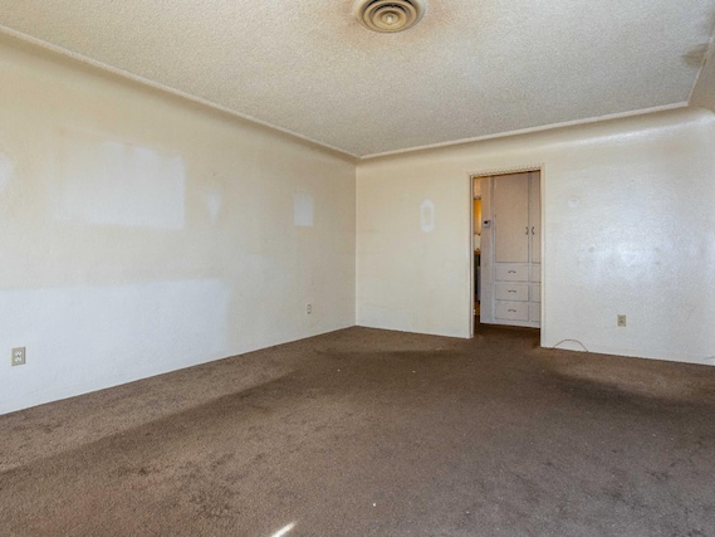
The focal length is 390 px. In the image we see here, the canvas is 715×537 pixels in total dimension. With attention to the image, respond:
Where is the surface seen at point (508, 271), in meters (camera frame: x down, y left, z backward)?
(0.04, -2.22, -5.77)

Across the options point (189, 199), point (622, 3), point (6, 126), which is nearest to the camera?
point (622, 3)

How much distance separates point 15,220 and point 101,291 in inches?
26.9

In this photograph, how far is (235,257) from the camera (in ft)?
13.0

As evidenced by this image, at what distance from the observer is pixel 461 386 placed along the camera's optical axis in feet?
9.87

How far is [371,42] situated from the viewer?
239 cm

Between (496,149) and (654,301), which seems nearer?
(654,301)

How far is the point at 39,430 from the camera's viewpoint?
228cm

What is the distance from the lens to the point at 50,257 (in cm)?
273

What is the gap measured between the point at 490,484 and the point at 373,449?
59cm

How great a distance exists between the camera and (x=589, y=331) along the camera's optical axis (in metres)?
4.08

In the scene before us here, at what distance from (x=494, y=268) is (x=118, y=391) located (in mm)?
4916

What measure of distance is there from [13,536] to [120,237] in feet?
7.00

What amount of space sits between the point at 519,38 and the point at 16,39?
2.97 meters

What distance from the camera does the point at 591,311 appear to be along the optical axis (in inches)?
160

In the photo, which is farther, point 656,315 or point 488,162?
point 488,162

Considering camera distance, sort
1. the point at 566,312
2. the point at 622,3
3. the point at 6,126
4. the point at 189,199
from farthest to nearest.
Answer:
1. the point at 566,312
2. the point at 189,199
3. the point at 6,126
4. the point at 622,3

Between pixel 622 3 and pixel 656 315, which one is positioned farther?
pixel 656 315

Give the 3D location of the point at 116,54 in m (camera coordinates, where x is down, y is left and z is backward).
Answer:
(-1.36, 1.54, -2.55)

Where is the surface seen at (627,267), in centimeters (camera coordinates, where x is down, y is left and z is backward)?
(-1, -269, -388)

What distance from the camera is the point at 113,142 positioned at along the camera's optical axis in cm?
304

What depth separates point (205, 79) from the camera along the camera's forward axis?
2.91 meters

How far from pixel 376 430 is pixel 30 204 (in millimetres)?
2659
